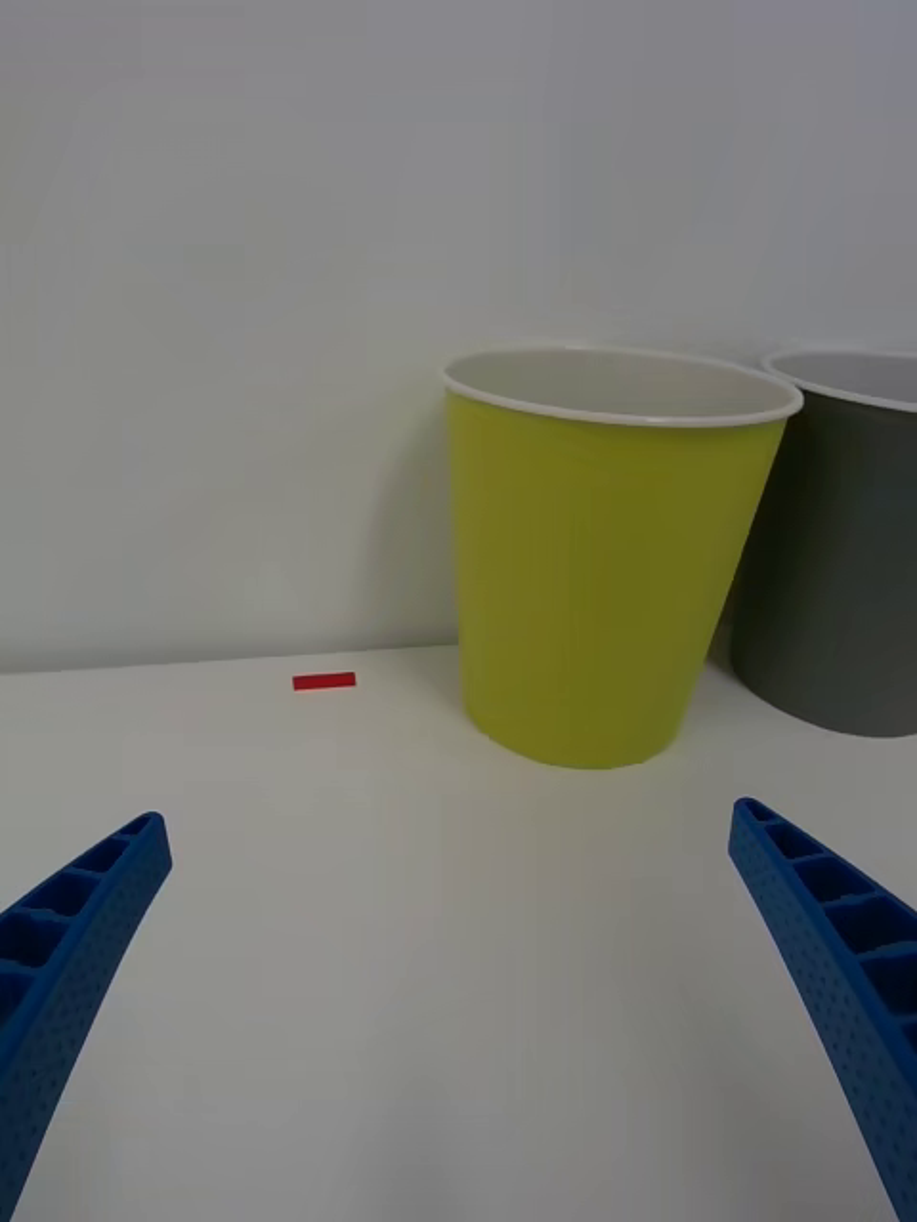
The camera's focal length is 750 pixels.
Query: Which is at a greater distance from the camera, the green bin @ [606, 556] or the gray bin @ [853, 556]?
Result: the gray bin
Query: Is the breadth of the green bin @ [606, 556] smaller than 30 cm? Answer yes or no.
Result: Yes.
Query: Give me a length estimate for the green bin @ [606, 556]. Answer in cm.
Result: My estimate is 28.2 cm.
